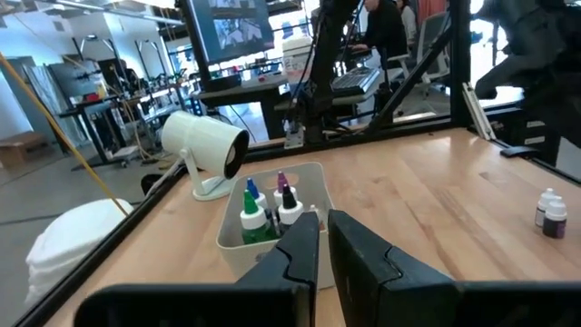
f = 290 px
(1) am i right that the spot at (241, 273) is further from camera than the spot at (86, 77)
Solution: No
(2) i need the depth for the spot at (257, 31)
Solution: Approximately 1.58 meters
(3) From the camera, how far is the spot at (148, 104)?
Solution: Approximately 4.37 meters
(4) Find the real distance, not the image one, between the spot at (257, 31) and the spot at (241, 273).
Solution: Approximately 1.52 meters
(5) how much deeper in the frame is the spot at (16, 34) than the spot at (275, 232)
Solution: Approximately 3.88 meters
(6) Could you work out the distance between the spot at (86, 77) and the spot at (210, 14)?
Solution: Approximately 3.73 meters
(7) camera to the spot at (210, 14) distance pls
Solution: Approximately 1.23 meters
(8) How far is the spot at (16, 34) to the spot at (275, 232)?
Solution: Approximately 5.91 meters
